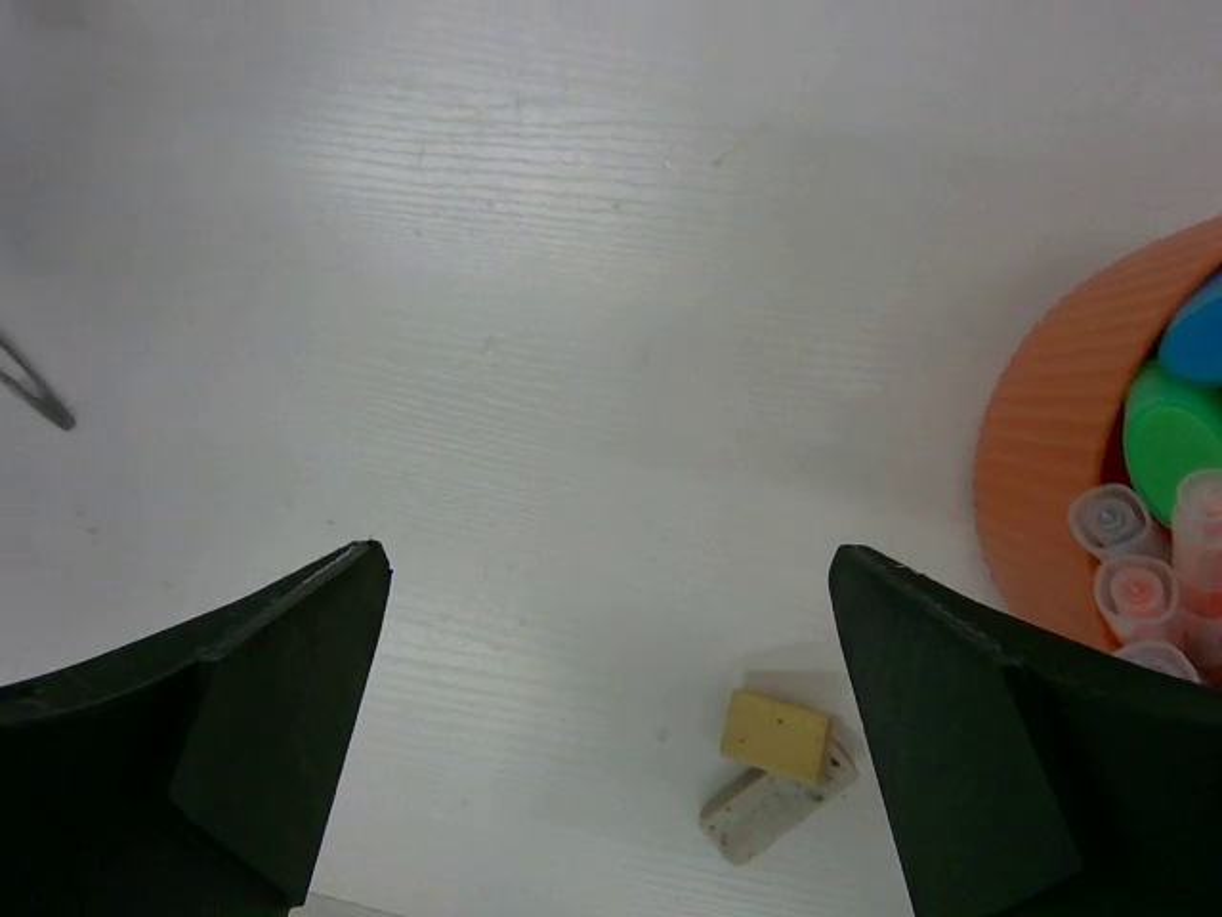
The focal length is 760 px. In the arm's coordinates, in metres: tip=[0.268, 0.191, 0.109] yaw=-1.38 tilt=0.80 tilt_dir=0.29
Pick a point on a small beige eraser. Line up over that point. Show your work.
Small beige eraser: at (778, 736)
Spot straight below the gripper: (644, 496)
Error right in the picture ≈ 0.044 m
Error up in the picture ≈ -0.075 m
Picture right, in the arm's axes = (cos(yaw), sin(yaw)) = (cos(-1.38), sin(-1.38)) = (0.190, -0.982)
Picture up, in the arm's axes = (-sin(yaw), cos(yaw)) = (0.982, 0.190)
Move = error right × picture right + error up × picture up = 0.044 × (0.190, -0.982) + (-0.075) × (0.982, 0.190) = (-0.065, -0.057) m
Goal = tip + move = (0.268, 0.191) + (-0.065, -0.057) = (0.203, 0.134) m
Distance to move = √((-0.065)² + (-0.057)²) = 0.086 m
Lined up already (within 0.02 m)? 0.086 ≥ 0.02, so no
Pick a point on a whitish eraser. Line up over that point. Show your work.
Whitish eraser: at (760, 807)
Spot straight below the gripper: (644, 496)
Error right in the picture ≈ 0.039 m
Error up in the picture ≈ -0.103 m
Picture right, in the arm's axes = (cos(yaw), sin(yaw)) = (cos(-1.38), sin(-1.38)) = (0.190, -0.982)
Picture up, in the arm's axes = (-sin(yaw), cos(yaw)) = (0.982, 0.190)
Move = error right × picture right + error up × picture up = 0.039 × (0.190, -0.982) + (-0.103) × (0.982, 0.190) = (-0.094, -0.058) m
Goal = tip + move = (0.268, 0.191) + (-0.094, -0.058) = (0.174, 0.133) m
Distance to move = √((-0.094)² + (-0.058)²) = 0.110 m
Lined up already (within 0.02 m)? 0.110 ≥ 0.02, so no
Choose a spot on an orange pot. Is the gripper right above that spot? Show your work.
Orange pot: at (1051, 430)
Spot straight below the gripper: (644, 496)
Error right in the picture ≈ 0.100 m
Error up in the picture ≈ 0.023 m
Picture right, in the arm's axes = (cos(yaw), sin(yaw)) = (cos(-1.38), sin(-1.38)) = (0.190, -0.982)
Picture up, in the arm's axes = (-sin(yaw), cos(yaw)) = (0.982, 0.190)
Move = error right × picture right + error up × picture up = 0.100 × (0.190, -0.982) + 0.023 × (0.982, 0.190) = (0.042, -0.094) m
Goal = tip + move = (0.268, 0.191) + (0.042, -0.094) = (0.310, 0.097) m
Distance to move = √(0.042² + (-0.094)²) = 0.103 m
Lined up (within 0.02 m)? 0.103 ≥ 0.02, so no
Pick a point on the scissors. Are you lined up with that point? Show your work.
Scissors: at (31, 386)
Spot straight below the gripper: (644, 496)
Error right in the picture ≈ -0.231 m
Error up in the picture ≈ 0.039 m
Picture right, in the arm's axes = (cos(yaw), sin(yaw)) = (cos(-1.38), sin(-1.38)) = (0.190, -0.982)
Picture up, in the arm's axes = (-sin(yaw), cos(yaw)) = (0.982, 0.190)
Move = error right × picture right + error up × picture up = -0.231 × (0.190, -0.982) + 0.039 × (0.982, 0.190) = (-0.006, 0.234) m
Goal = tip + move = (0.268, 0.191) + (-0.006, 0.234) = (0.262, 0.425) m
Distance to move = √((-0.006)² + 0.234²) = 0.234 m
Lined up (within 0.02 m)? 0.234 ≥ 0.02, so no
